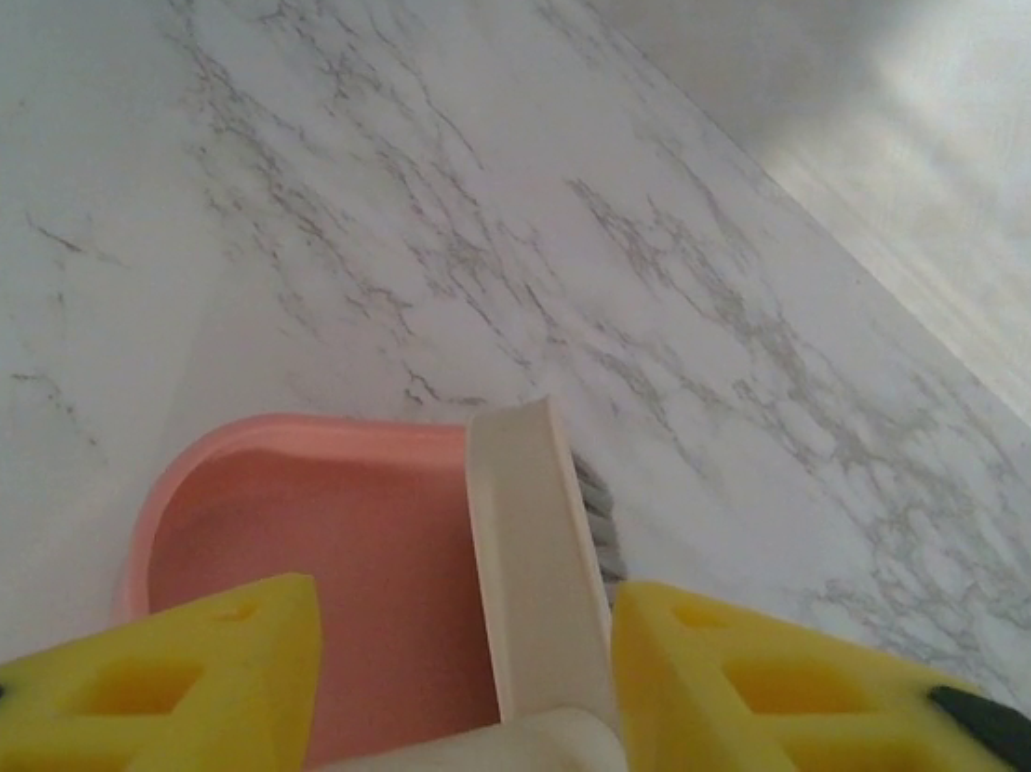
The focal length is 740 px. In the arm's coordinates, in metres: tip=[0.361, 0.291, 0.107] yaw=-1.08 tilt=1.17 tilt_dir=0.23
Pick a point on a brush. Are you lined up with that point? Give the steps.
Brush: at (520, 549)
Spot straight below the gripper: (243, 724)
Gap right in the picture ~ 0.039 m
Gap up in the picture ~ 0.031 m
Picture right, in the arm's axes = (cos(yaw), sin(yaw)) = (cos(-1.08), sin(-1.08)) = (0.471, -0.882)
Picture up, in the arm's axes = (-sin(yaw), cos(yaw)) = (0.882, 0.471)
Move = gap right * picture right + gap up * picture up = 0.039 * (0.471, -0.882) + 0.031 * (0.882, 0.471) = (0.046, -0.020) m
New position = tip + move = (0.361, 0.291) + (0.046, -0.020) = (0.407, 0.271) m
Length of the move = sqrt(0.046**2 + (-0.020)**2) = 0.050 m
Lined up (within 0.02 m)? 0.050 >= 0.02, so no
